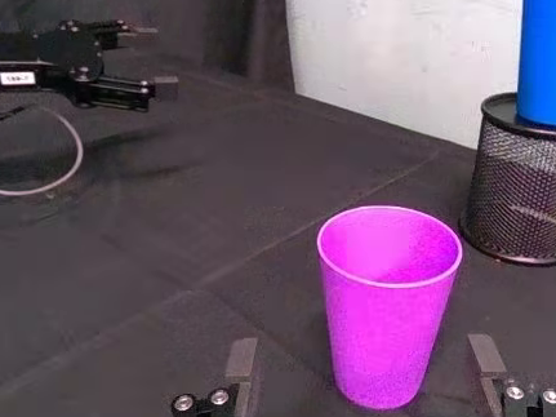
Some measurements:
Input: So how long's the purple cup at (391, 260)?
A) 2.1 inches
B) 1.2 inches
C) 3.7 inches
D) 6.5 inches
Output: C
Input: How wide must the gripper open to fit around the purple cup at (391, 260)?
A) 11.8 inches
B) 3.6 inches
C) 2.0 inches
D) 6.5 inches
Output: C
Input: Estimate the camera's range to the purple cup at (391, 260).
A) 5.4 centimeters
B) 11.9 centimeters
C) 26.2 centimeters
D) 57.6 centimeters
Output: C
